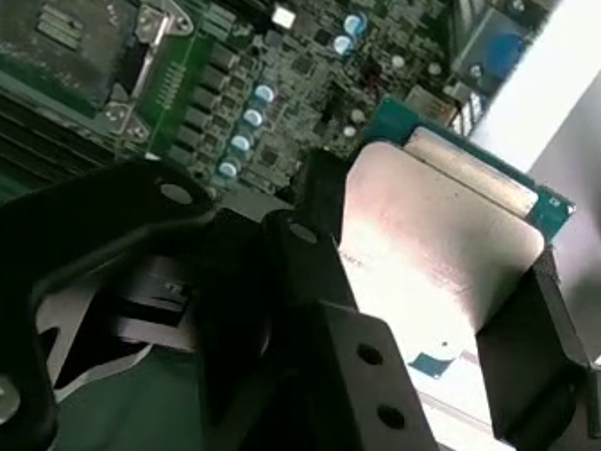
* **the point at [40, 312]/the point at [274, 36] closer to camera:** point at [40, 312]
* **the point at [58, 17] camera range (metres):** 0.328
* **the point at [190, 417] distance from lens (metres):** 0.297
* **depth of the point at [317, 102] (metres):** 0.325
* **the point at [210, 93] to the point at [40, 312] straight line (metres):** 0.252
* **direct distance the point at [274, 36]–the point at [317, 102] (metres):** 0.033
